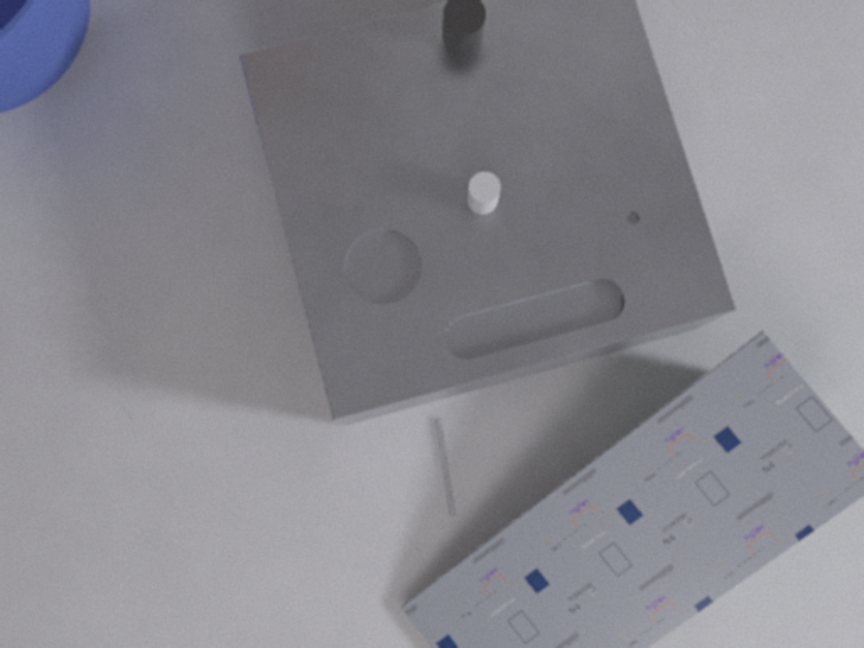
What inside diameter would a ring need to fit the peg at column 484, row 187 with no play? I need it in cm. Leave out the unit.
1.5
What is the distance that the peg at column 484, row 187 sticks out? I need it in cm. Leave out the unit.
2.2
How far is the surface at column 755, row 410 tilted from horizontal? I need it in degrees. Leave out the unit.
16
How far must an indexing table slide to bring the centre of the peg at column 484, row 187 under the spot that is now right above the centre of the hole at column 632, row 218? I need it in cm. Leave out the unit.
7.7
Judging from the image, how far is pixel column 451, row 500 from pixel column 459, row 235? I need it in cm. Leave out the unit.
15.3
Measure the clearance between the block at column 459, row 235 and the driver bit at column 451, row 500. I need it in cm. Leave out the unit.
1.0
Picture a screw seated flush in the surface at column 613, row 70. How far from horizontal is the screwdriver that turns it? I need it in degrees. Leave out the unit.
90
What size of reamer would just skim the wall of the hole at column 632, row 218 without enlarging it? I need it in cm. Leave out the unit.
0.7
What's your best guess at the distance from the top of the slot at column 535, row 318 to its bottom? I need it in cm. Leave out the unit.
0.7
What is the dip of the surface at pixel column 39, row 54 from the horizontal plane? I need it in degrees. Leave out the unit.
77
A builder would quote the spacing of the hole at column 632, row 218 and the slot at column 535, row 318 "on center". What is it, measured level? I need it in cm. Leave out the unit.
7.3
